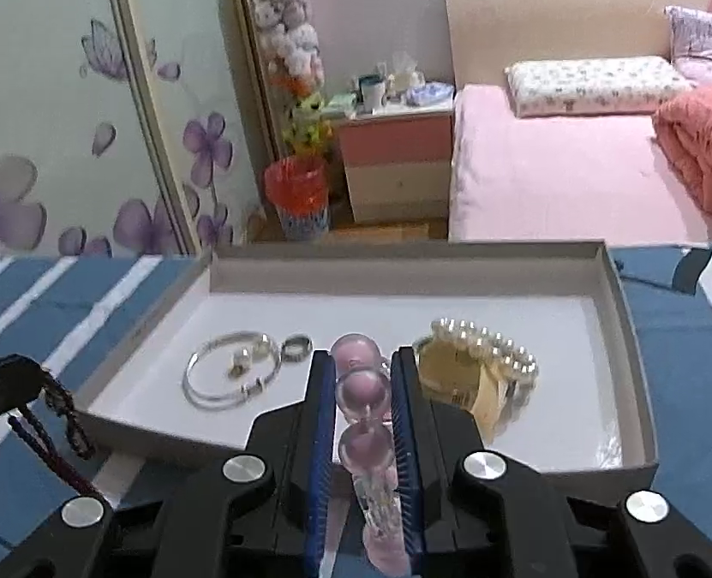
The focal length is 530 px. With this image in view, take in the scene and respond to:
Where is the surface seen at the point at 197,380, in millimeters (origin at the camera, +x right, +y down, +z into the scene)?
(-111, 66, 357)

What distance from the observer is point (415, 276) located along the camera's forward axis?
408 mm

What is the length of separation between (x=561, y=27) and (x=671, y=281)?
1891 millimetres

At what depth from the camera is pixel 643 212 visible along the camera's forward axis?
1.048 meters

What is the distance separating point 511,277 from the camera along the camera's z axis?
1.264 feet

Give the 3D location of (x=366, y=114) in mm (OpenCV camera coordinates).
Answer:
(39, -673, 1966)

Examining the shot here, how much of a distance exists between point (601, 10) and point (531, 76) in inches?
19.06

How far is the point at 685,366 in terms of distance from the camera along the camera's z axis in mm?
284

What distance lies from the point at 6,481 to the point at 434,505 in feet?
1.115

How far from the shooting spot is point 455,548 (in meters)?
0.069

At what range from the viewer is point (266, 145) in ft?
7.899

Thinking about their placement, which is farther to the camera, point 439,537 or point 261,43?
point 261,43

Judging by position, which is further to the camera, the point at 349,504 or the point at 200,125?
the point at 200,125

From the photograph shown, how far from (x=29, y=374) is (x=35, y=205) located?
1180 millimetres

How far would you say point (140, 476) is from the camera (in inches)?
11.32

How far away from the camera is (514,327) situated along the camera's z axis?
352mm
